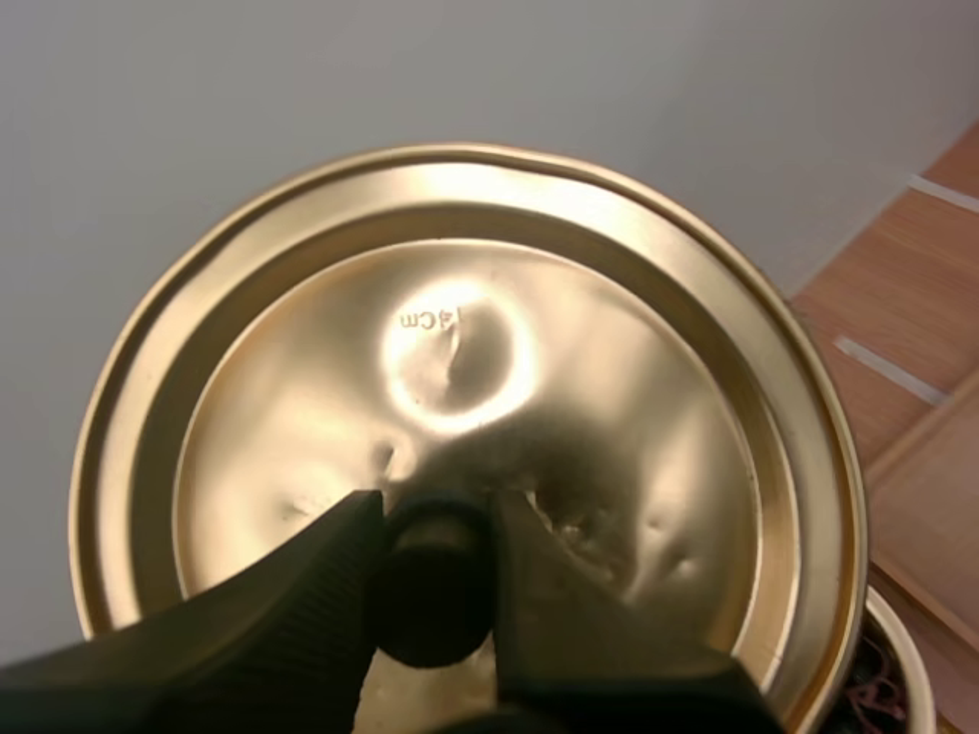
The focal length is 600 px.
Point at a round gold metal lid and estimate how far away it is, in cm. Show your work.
Pixel: (514, 314)
Edges: (108, 364), (858, 468)
Apparent size = √((858 - 108)² + (468 - 364)²) = 757 px
Real size ≈ 16.7 cm
Distance from the camera = focal length · real size / apparent size = 600 · 16.7 / 757 = 13.2 cm
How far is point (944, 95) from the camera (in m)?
0.448
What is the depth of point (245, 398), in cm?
13.9
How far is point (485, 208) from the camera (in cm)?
13.1
